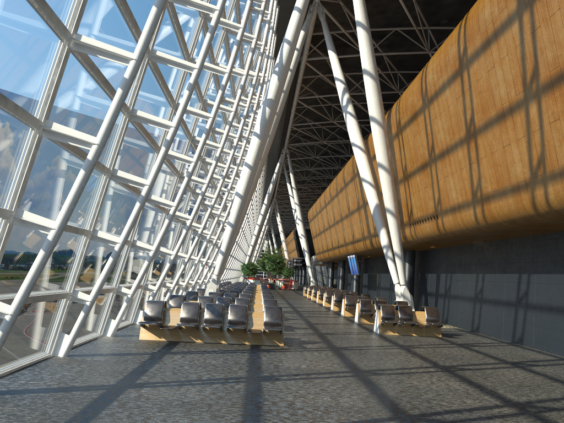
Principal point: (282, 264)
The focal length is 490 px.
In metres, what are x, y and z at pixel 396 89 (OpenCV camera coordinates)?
(8.51, -12.94, 35.96)

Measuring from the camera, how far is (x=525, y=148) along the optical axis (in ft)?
32.7

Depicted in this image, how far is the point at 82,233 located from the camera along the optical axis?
8064 millimetres

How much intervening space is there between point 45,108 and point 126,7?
233 centimetres

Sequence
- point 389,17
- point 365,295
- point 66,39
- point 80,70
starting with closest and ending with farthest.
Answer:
point 66,39 → point 80,70 → point 365,295 → point 389,17

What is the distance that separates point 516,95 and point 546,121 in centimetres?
110

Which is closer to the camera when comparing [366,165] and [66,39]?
[66,39]

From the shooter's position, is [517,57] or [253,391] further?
[517,57]

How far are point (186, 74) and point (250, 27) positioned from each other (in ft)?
27.0

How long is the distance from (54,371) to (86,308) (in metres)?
1.42

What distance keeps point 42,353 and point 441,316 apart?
15.5m

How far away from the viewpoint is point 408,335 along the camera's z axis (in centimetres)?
1446

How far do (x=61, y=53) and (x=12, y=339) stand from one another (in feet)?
13.0

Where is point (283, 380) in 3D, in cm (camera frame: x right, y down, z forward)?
(2, 178, 745)

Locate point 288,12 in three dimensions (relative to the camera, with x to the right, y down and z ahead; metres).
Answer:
(0.30, -11.95, 23.09)

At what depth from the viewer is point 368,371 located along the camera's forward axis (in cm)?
850

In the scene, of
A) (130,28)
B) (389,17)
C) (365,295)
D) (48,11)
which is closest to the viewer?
(48,11)

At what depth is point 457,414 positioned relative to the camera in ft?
19.7

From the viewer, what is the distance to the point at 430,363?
9.72 meters

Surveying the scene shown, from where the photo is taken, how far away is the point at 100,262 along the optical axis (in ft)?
31.7

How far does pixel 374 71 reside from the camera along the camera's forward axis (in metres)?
17.4

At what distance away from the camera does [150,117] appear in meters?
8.58

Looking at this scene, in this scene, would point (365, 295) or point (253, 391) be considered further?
point (365, 295)
